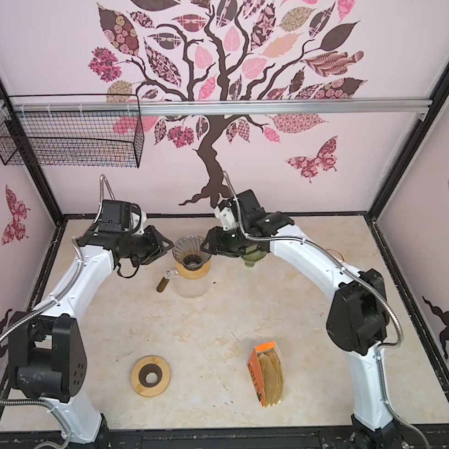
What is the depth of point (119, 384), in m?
0.847
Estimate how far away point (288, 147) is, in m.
1.074
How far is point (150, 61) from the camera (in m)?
0.860
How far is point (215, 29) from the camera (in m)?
0.807
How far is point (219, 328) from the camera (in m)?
0.955
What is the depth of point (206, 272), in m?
0.935
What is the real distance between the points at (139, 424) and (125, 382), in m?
0.105
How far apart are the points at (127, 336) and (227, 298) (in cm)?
31.6
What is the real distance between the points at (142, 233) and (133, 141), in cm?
23.7
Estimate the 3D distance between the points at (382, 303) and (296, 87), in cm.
65.6
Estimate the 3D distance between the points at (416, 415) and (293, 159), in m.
0.800
